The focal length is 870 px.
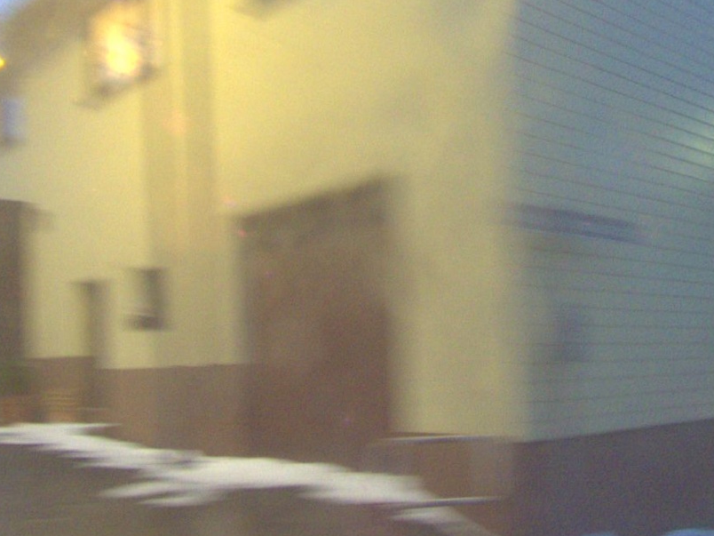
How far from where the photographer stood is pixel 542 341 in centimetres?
659

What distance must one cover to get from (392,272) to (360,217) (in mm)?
641

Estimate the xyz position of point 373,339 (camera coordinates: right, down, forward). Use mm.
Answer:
(136, 601, 7616)

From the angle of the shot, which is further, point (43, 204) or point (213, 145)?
point (43, 204)

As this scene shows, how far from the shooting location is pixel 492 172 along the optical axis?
6.53 meters

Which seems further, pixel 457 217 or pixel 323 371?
pixel 323 371

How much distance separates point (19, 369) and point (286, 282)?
17.0 feet

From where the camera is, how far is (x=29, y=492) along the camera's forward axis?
25.8 ft

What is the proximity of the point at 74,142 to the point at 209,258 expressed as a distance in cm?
369

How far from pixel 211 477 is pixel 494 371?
3.08 metres

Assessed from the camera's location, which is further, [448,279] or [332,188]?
[332,188]

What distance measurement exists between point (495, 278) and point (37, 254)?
8.37 meters

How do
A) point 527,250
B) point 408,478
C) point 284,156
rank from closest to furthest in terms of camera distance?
point 527,250
point 408,478
point 284,156

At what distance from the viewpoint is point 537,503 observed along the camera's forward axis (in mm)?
6446

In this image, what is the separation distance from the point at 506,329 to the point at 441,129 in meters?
1.59

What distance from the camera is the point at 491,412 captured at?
6.42m

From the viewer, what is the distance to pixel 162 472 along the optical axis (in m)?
8.36

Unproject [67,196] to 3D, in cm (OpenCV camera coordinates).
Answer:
(-394, -94, 1181)

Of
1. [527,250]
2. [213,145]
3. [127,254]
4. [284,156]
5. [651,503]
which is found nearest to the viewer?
[527,250]

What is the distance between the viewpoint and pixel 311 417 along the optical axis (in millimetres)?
8228

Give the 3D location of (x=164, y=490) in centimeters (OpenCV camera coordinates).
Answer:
(-173, 192, 765)

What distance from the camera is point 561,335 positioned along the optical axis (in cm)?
640

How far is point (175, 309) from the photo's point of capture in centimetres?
962
